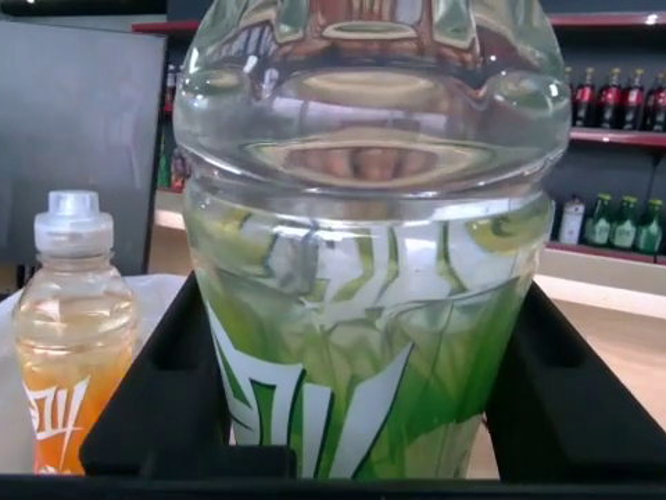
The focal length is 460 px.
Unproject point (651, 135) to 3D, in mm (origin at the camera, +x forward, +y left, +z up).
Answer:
(1465, -1006, 363)

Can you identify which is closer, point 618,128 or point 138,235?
point 138,235

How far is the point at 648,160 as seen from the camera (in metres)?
1.612

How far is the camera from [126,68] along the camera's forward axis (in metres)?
0.514

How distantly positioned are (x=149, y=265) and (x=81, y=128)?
0.183 m

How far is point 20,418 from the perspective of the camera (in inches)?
12.64

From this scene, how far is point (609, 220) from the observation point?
161.5cm

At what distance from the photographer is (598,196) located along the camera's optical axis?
1637 millimetres

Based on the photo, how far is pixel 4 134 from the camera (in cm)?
53.7

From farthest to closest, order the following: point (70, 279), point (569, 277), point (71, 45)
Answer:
point (71, 45) > point (569, 277) > point (70, 279)

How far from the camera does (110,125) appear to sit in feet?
1.710

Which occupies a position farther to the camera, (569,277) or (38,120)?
(38,120)

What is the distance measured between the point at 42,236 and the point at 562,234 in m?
1.718

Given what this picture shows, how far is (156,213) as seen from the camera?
1.737 feet

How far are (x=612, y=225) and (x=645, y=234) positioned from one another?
0.099 meters

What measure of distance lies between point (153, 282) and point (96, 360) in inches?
4.81

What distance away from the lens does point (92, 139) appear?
0.523m

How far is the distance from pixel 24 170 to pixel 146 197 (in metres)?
0.161

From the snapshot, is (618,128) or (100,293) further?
(618,128)

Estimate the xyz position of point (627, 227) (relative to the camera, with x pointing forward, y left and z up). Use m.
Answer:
(1.558, -0.990, 0.077)

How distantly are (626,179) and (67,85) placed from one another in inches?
69.69

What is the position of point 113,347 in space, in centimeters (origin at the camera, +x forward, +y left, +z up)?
(25.2, 12.4, -5.5)

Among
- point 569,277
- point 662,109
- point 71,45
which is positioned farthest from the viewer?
point 662,109
